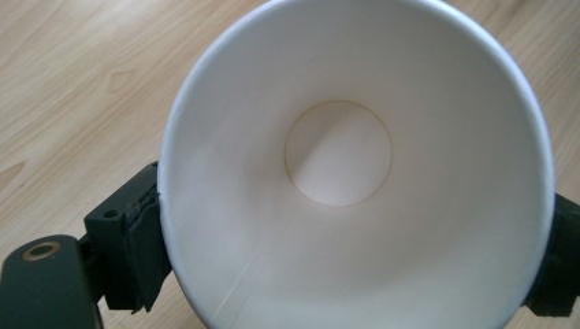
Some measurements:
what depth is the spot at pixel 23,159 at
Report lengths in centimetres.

17 cm.

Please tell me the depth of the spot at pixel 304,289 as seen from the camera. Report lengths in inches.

4 in.

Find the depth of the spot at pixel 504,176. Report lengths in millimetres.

72 mm.

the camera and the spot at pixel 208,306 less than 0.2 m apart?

Yes.

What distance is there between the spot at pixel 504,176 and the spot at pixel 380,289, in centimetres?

5 cm.

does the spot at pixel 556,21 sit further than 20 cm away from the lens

Yes.

